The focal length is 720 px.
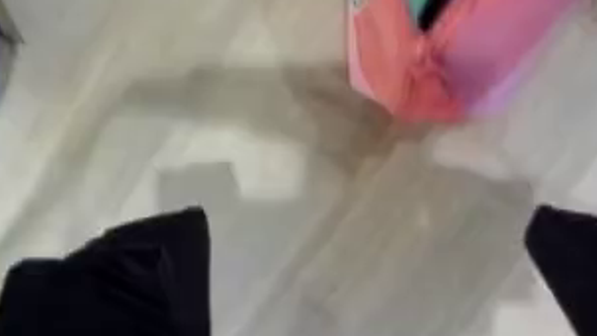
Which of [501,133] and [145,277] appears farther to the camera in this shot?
[501,133]

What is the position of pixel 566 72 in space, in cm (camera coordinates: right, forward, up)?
(13.0, 37.6, 4.7)

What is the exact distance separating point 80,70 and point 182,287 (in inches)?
9.59

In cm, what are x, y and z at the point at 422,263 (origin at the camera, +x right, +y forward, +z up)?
(6.2, 37.9, -4.9)

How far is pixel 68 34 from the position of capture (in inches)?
14.87

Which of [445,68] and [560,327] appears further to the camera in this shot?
[560,327]

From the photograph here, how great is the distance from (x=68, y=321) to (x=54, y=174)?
25.1cm

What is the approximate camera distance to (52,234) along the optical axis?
1.247 feet

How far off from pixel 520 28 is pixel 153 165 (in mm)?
189

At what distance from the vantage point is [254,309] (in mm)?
380

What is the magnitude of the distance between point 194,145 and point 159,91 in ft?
0.113

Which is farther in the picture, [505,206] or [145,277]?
[505,206]

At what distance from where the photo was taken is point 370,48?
33.0cm

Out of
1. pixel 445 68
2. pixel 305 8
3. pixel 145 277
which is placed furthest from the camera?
pixel 305 8

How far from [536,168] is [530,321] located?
7.6 centimetres

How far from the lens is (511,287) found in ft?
1.241

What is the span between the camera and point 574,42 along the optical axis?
0.376 metres

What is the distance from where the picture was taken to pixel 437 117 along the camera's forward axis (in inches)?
12.91

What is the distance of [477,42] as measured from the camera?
30.4 centimetres

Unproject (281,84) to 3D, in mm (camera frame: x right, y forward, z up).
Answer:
(-9, 377, 44)

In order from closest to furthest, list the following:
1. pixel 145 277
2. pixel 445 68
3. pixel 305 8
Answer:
pixel 145 277, pixel 445 68, pixel 305 8

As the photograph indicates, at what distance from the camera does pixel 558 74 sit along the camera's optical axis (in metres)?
0.376

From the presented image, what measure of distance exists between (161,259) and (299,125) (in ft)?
0.704
